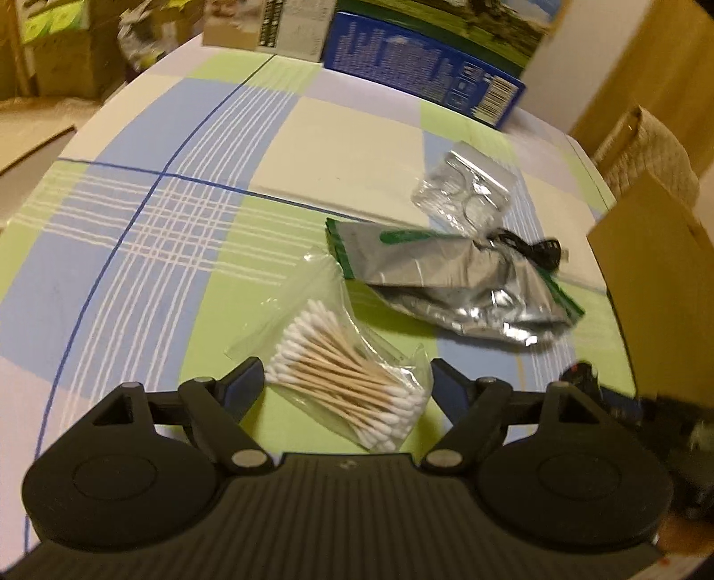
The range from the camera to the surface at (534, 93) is 739 millimetres.
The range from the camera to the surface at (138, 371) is 144 millimetres.
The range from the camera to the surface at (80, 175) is 196 millimetres.
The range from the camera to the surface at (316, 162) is 268 millimetres.
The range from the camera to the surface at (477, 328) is 203 millimetres.
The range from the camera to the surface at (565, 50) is 579 millimetres.
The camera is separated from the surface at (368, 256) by 184 millimetres.
